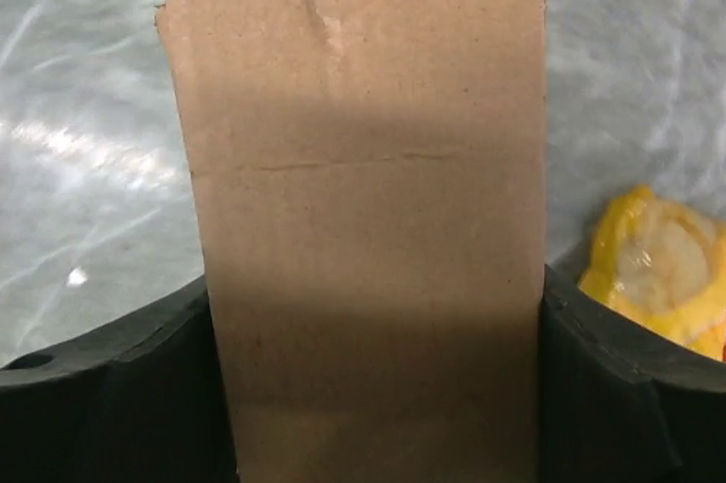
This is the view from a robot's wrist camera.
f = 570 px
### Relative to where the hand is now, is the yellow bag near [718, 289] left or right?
Relative to my fingers, the yellow bag near [718, 289] is on my right.

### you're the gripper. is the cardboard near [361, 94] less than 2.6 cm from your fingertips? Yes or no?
no

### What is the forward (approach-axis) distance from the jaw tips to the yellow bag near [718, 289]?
Counting only the direction the gripper points, the yellow bag near [718, 289] is ahead of the jaw tips by 67 mm.

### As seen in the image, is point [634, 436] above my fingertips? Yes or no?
No.

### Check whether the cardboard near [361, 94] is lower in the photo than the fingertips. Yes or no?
No.

